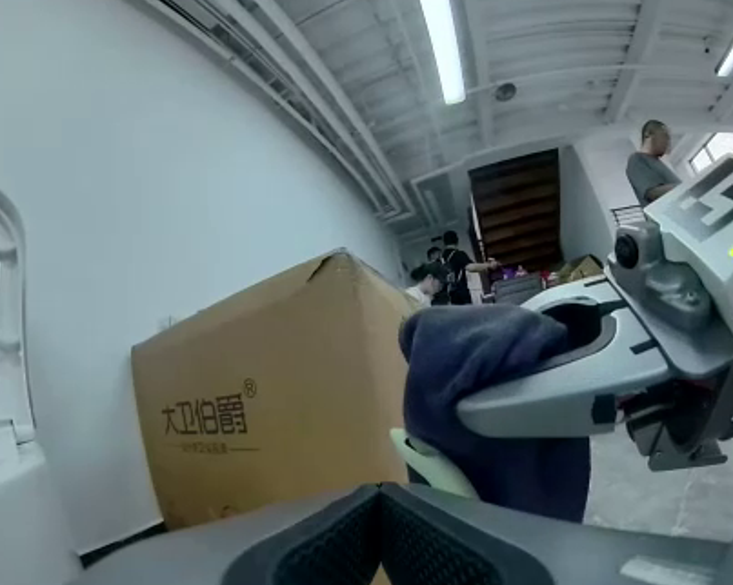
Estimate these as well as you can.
What's the range from the camera to the point at [448, 117]? Reply in plain English.

The range from the camera to the point at [448, 117] is 8.8 ft.

What's the depth of the point at [419, 229] in this frame? Reply in plain English.

Measured from the camera, the point at [419, 229] is 14.9 ft away.

What's the distance to the point at [388, 438] from the camera position? Reply in plain English.

Looking through the camera, the point at [388, 438] is about 1.2 ft away.

Tell me the distance between the camera and the point at [521, 184]. Reply in plain English.

The point at [521, 184] has a depth from the camera of 11.2 ft.

